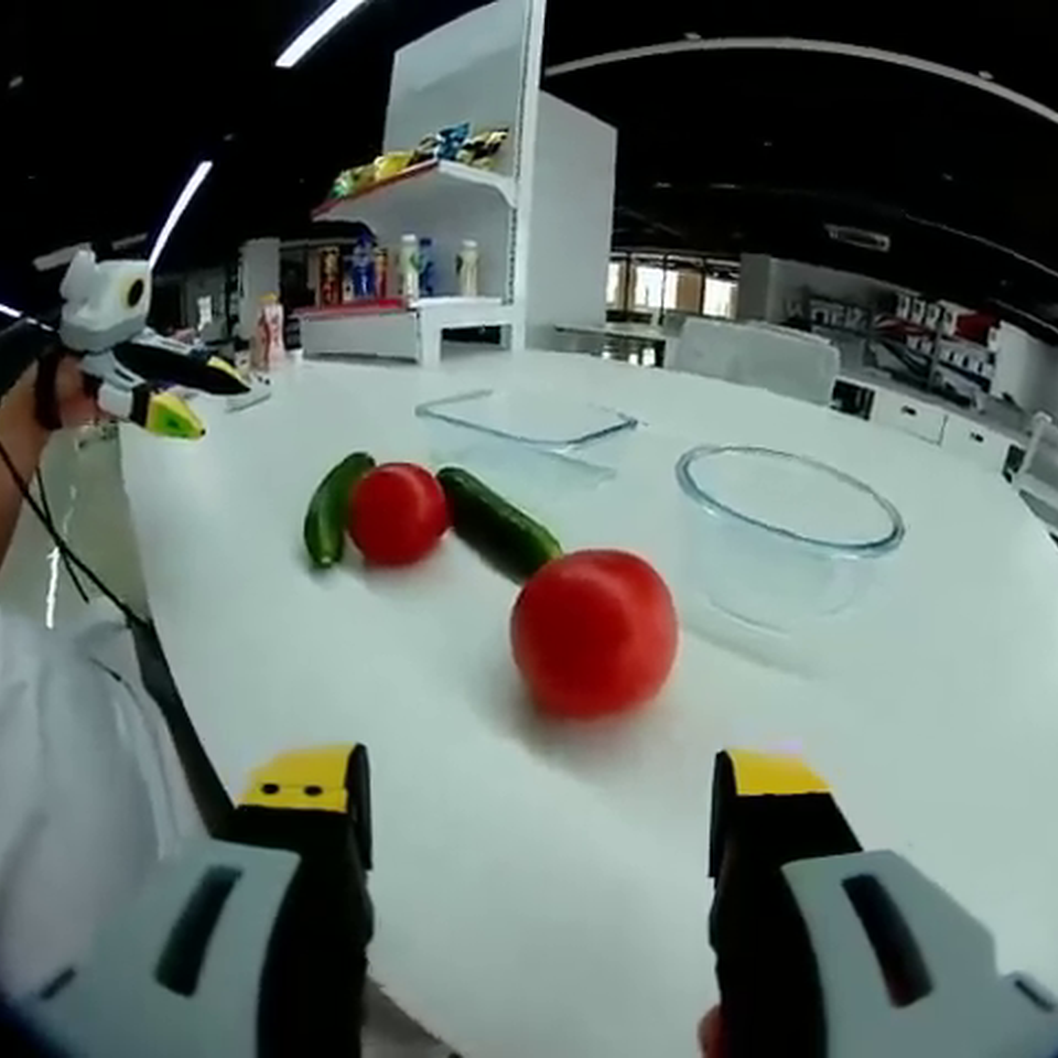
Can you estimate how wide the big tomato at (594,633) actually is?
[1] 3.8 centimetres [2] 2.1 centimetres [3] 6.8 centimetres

3

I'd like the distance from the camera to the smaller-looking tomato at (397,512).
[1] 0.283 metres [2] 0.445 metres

1

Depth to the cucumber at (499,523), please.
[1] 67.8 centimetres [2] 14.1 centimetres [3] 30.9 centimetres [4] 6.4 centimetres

3

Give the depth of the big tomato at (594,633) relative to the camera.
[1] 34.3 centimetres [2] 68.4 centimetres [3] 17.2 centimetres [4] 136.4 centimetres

3

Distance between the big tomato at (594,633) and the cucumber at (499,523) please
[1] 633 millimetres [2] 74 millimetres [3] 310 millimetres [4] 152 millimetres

4

